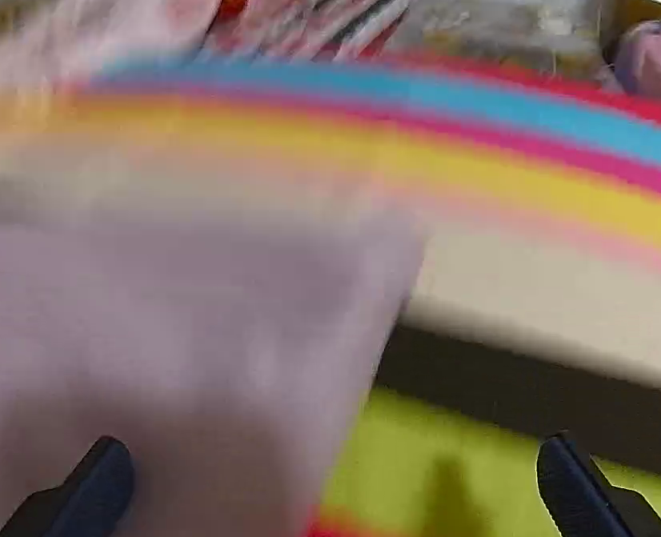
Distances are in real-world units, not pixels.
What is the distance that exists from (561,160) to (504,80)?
112 millimetres

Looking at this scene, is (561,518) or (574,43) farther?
(574,43)

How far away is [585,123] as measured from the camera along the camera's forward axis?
28.0cm

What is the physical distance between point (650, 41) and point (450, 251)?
1.019m

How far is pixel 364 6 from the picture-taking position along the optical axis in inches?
44.39

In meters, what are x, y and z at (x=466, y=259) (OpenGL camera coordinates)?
(0.056, 0.004, -0.198)

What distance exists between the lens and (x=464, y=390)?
0.514 feet

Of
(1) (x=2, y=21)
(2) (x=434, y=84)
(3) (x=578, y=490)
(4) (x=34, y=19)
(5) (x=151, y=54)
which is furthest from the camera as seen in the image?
(1) (x=2, y=21)

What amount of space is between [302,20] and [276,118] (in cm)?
93.7

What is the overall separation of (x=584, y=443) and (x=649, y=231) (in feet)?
0.404

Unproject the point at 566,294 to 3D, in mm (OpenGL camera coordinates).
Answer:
(93, -9, -180)

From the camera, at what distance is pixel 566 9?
3.623 ft

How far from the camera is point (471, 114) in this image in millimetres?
289

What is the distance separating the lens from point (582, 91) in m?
0.319

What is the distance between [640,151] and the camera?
0.837 ft

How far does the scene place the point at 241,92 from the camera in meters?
0.334

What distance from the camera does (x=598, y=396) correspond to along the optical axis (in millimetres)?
148

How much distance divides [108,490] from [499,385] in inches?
4.86

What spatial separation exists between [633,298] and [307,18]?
3.712ft

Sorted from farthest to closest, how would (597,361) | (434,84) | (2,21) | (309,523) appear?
(2,21)
(434,84)
(597,361)
(309,523)

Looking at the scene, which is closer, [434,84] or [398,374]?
[398,374]

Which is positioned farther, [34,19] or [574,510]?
[34,19]

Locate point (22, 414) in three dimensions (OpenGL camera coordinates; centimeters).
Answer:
(-11.3, -5.1, -15.0)
